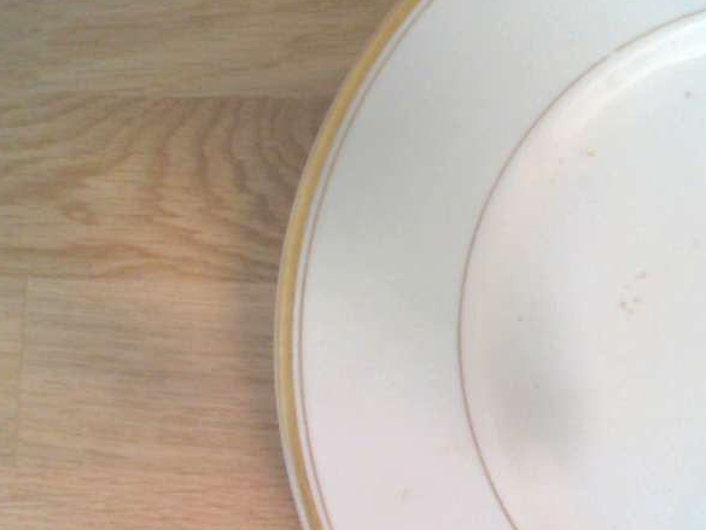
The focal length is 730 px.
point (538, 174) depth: 18.1 cm
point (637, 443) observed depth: 17.9 cm
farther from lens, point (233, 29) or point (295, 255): point (233, 29)
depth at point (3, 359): 19.7 cm
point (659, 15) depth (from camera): 17.7 cm
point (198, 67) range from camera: 20.0 cm
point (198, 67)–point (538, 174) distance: 9.6 cm
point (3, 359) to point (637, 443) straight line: 16.4 cm
